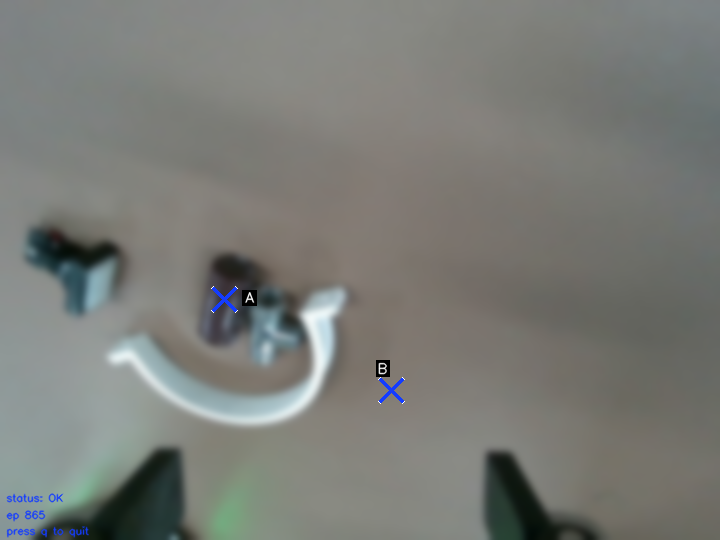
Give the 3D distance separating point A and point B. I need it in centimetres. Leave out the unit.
14
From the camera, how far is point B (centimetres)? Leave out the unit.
39
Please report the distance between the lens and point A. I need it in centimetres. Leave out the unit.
34
